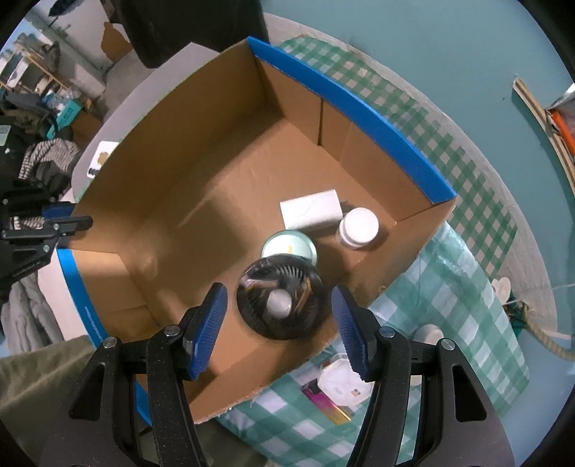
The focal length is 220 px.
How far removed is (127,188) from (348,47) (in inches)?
34.03

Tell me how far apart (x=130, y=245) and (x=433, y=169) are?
34.1 centimetres

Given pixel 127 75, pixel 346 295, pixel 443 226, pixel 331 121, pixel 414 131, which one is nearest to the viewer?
pixel 346 295

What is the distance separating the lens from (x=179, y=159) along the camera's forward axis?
9.05 inches

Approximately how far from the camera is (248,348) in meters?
0.22

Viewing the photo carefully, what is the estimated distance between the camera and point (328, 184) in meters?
0.23

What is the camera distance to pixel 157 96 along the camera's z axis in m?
0.29

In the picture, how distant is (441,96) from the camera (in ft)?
1.48

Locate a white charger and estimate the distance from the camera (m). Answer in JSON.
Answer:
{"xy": [310, 210], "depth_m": 0.183}

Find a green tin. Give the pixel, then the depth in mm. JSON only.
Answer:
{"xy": [289, 246], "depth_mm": 166}

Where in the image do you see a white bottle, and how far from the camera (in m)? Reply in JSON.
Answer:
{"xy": [358, 223], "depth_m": 0.167}

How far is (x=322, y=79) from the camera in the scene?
13.2 centimetres

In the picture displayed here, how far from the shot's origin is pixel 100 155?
29.0 centimetres

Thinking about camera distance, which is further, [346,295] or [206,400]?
[206,400]

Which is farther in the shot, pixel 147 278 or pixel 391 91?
pixel 391 91

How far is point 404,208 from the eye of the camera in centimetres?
18.0

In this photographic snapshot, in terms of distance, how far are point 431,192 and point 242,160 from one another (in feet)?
0.66

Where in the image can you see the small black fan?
(280, 300)

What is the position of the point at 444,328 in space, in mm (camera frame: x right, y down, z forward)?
(201, 116, 193)

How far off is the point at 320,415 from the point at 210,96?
0.38m

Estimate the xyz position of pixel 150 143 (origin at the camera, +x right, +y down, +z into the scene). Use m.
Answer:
(-0.126, -0.088, 0.179)
